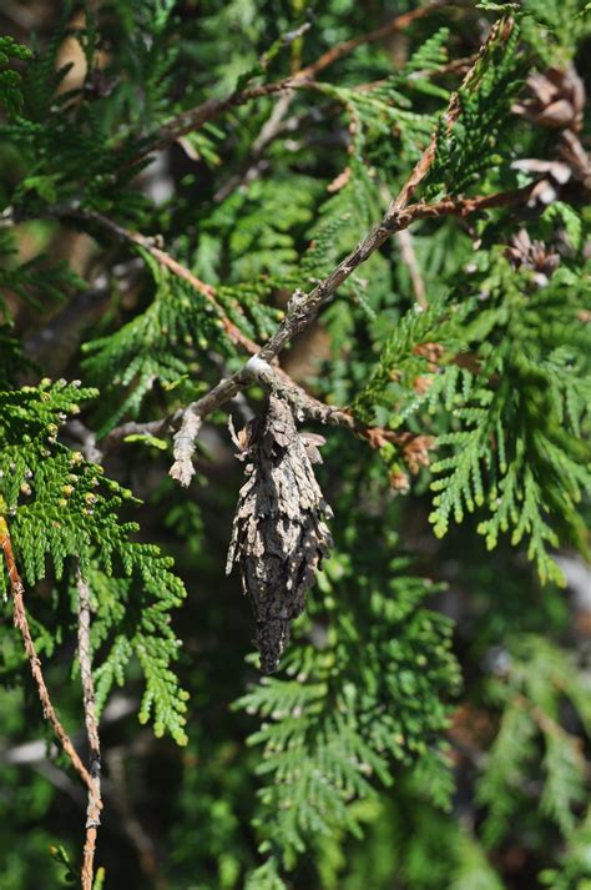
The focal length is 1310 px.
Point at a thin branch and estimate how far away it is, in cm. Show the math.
Position in the image: (297, 325)
Opposite edges: (106, 448), (536, 182)
Size in pixels = √((536 - 106)² + (448 - 182)²) = 506 px
Actual size ≈ 8.1 cm
Distance from the camera = focal length × actual size / size in pixels = 1310 × 8.1 / 506 = 21.0 cm
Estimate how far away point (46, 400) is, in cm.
21.4
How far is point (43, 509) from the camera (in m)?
0.212
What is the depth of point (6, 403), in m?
0.216
